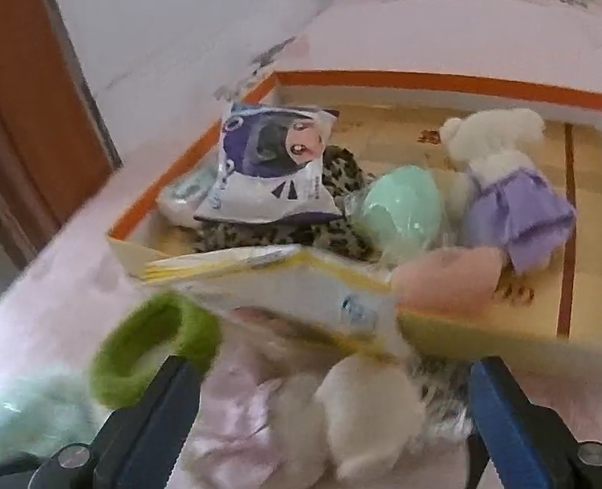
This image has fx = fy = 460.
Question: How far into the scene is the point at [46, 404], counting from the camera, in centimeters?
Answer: I'd say 13.6 centimeters.

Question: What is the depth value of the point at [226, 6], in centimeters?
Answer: That's 52.3 centimeters.

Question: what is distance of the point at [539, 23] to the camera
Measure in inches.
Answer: The camera is 19.1 inches from the point at [539, 23].

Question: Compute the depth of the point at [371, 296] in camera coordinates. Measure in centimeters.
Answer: Roughly 12.1 centimeters from the viewpoint.

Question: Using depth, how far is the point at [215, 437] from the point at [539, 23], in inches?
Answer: About 23.4 inches apart.

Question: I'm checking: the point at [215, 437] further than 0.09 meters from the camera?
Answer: Yes.

